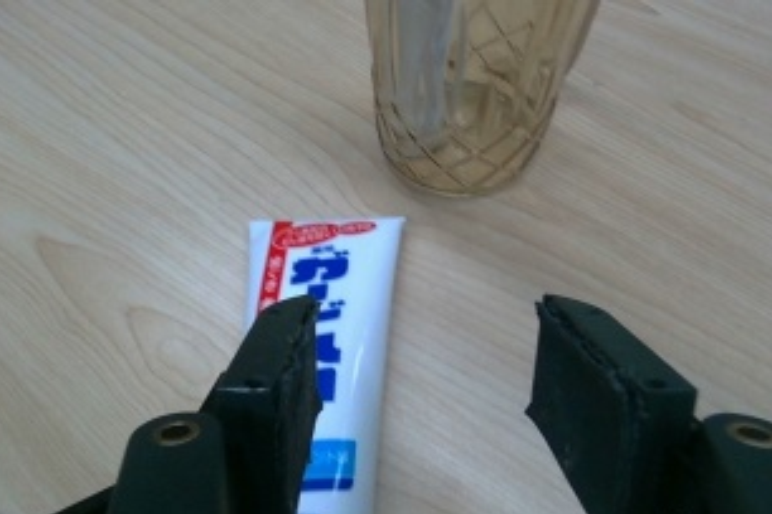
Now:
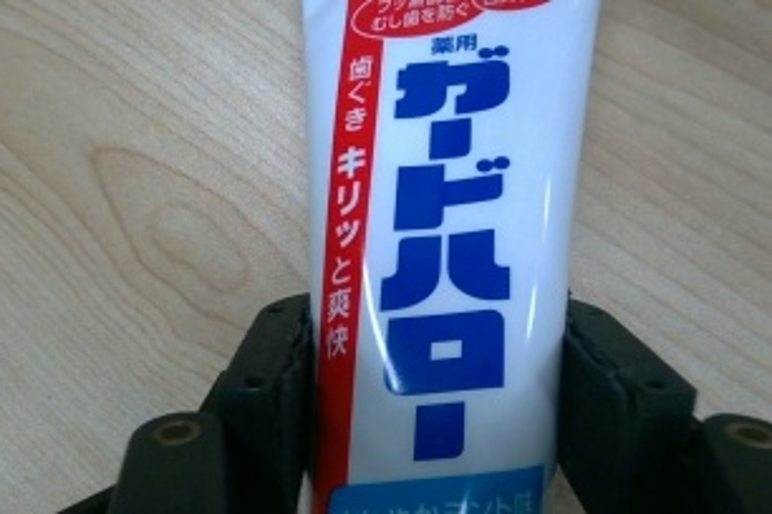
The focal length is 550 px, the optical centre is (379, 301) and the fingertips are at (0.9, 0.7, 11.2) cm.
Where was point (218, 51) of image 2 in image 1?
[204, 257]
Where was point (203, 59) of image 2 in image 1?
[195, 261]
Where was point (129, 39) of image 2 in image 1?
[155, 252]
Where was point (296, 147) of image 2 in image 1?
[244, 305]
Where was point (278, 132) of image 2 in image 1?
[234, 298]
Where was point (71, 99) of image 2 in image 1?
[119, 283]
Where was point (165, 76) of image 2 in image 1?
[173, 270]
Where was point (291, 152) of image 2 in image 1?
[240, 307]
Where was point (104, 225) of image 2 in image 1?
[130, 349]
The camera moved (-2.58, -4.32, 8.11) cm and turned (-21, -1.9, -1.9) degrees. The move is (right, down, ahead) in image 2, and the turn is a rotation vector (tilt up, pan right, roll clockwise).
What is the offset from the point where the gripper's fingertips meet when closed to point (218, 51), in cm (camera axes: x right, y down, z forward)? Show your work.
In image 1: (204, 257)
Lens distortion: small
With the camera's turn undone = (204, 257) rotated by (21, 1.9, 1.9) degrees = (212, 33)
Disparity in y = 33 - 51 = -18 px
Pixels from centre = 33 - 301 = -268 px
Depth = (focal length × move down - pixels from centre × move ahead) / disparity = (550 × (-4.32) - (-268) × 8.11) / (-18) = (-2376 - (-2173.48)) / (-18) = -202.52 / (-18) = 11.3 cm
Right of the camera = (x - centre x) × depth / focal length = (218 - 379) × 11.3 / 550 = -3.3 cm
Down from the camera = (y - centre y) × depth / focal length = (51 - 301) × 11.3 / 550 = -5.1 cm
From the fingertips = (right, down, depth) - fingertips = (-3.3, -5.1, 11.3) - (0.9, 0.7, 11.2) = (-4.2, -5.8, 0.1) cm
Between the fingers? no
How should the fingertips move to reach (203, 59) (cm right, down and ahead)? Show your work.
In image 1: (195, 261)
Lens distortion: small
With the camera's turn undone = (195, 261) rotated by (21, 1.9, 1.9) degrees = (203, 38)
Disparity in y = 38 - 59 = -21 px
Pixels from centre = 38 - 301 = -263 px
Depth = (focal length × move down - pixels from centre × move ahead) / disparity = (550 × (-4.32) - (-263) × 8.11) / (-21) = (-2376 - (-2132.93)) / (-21) = -243.07 / (-21) = 11.6 cm
Right of the camera = (x - centre x) × depth / focal length = (203 - 379) × 11.6 / 550 = -3.7 cm
Down from the camera = (y - centre y) × depth / focal length = (59 - 301) × 11.6 / 550 = -5.1 cm
From the fingertips = (right, down, depth) - fingertips = (-3.7, -5.1, 11.6) - (0.9, 0.7, 11.2) = (-4.6, -5.8, 0.4) cm
Between the fingers? no
